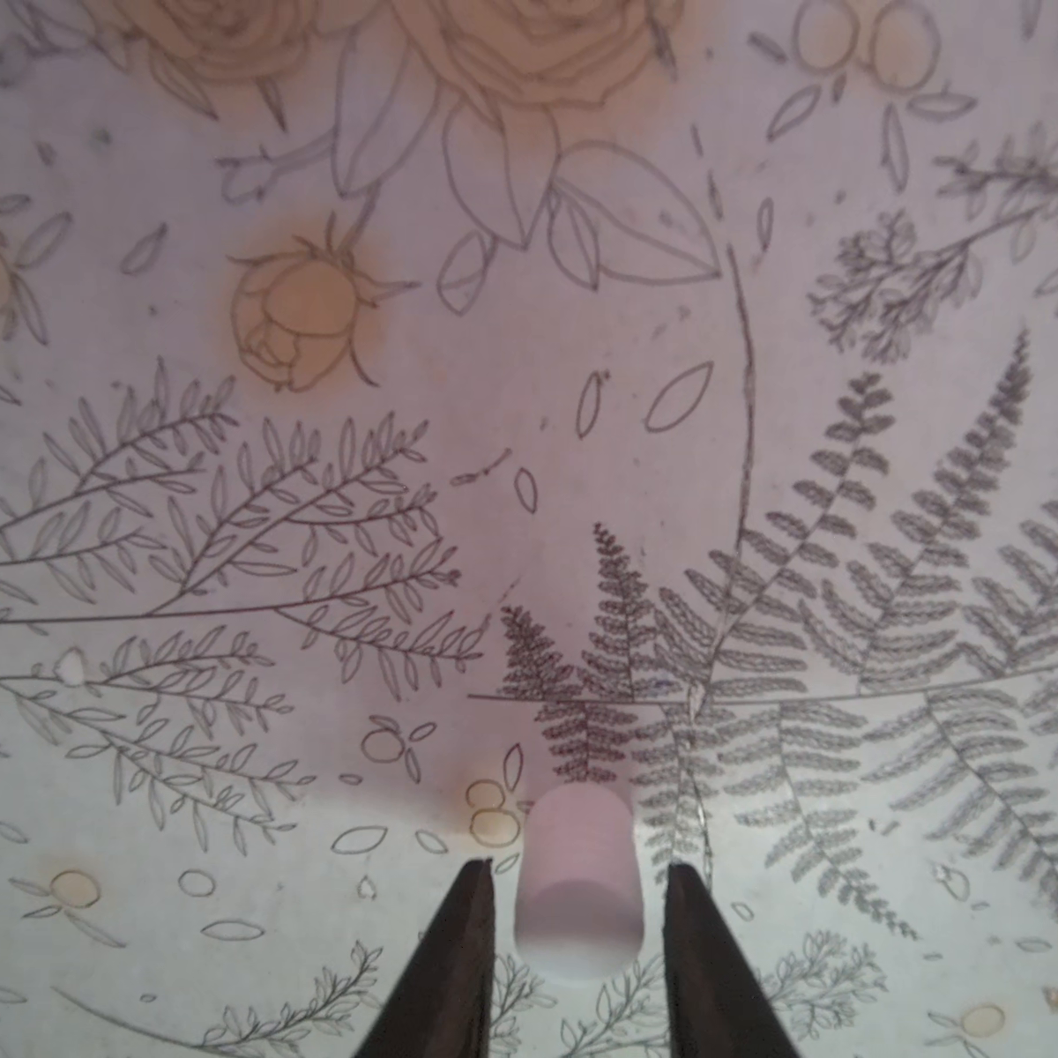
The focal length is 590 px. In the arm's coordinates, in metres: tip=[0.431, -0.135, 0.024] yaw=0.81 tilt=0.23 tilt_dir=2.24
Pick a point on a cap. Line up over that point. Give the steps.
Cap: at (576, 903)
Going straight down, the gripper lands at: (596, 884)
Error right in the picture ~ -0.003 m
Error up in the picture ~ 0.005 m (measured parallel to the ground, though from here the point appears below the landing spot)
Picture right, in the arm's axes = (cos(yaw), sin(yaw)) = (cos(0.81), sin(0.81)) = (0.689, 0.724)
Picture up, in the arm's axes = (-sin(yaw), cos(yaw)) = (-0.724, 0.689)
Move = error right * picture right + error up * picture up = -0.003 * (0.689, 0.724) + 0.005 * (-0.724, 0.689) = (-0.006, 0.001) m
Target = tip + move = (0.431, -0.135) + (-0.006, 0.001) = (0.425, -0.134) m
Length of the move = sqrt((-0.006)**2 + 0.001**2) = 0.006 m
Lined up before moving (within 0.02 m)? 0.006 < 0.02, so yes
